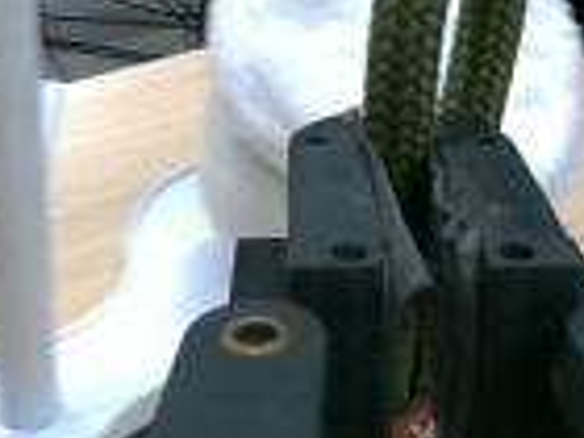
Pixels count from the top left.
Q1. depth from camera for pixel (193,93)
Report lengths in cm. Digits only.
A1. 54.1

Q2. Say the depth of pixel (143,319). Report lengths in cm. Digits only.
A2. 34.7

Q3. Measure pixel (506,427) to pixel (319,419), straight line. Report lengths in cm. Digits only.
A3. 2.7

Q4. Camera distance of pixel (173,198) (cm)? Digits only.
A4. 41.6

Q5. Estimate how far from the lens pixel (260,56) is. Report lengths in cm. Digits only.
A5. 28.1

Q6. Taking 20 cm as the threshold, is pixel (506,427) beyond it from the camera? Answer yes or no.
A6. no

